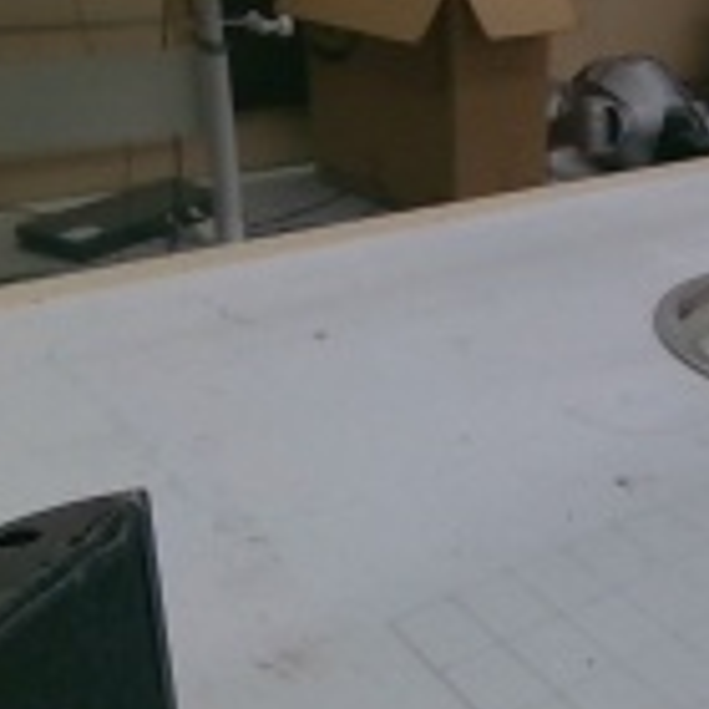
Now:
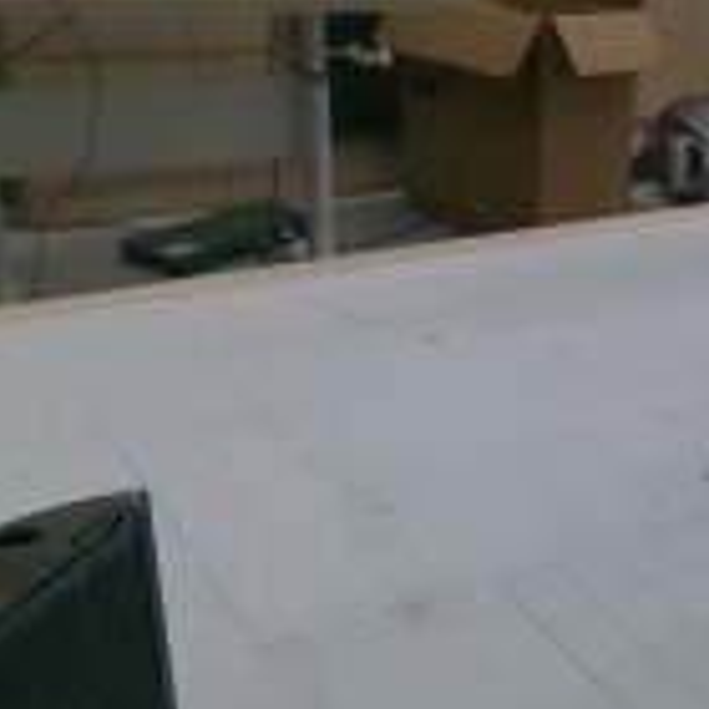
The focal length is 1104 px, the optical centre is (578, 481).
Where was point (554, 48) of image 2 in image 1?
[463, 11]
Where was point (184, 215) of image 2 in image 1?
[84, 196]
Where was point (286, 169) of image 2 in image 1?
[188, 146]
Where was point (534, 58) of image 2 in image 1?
[442, 22]
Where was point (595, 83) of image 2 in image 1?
[506, 47]
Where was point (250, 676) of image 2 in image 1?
out of view
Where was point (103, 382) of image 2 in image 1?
out of view
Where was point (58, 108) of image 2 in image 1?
out of view
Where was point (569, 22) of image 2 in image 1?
out of view
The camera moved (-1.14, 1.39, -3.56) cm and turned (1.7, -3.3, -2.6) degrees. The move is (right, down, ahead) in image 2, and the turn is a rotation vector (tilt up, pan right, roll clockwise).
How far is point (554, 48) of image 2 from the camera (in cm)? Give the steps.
Match in image 1: (463, 11)
Lens distortion: small
Without the rotation = (463, 11) rotated by (-1.7, 3.3, 2.6) degrees = (548, 48)
Disparity in x = 548 − 554 = -6 px, too small to triangulate
Depth by eye ≈ 228.5 cm
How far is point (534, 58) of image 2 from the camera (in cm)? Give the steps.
Match in image 1: (442, 22)
Lens distortion: small
Without the rotation = (442, 22) rotated by (-1.7, 3.3, 2.6) degrees = (527, 58)
Disparity in x = 527 − 534 = -7 px, too small to triangulate
Depth by eye ≈ 229.9 cm
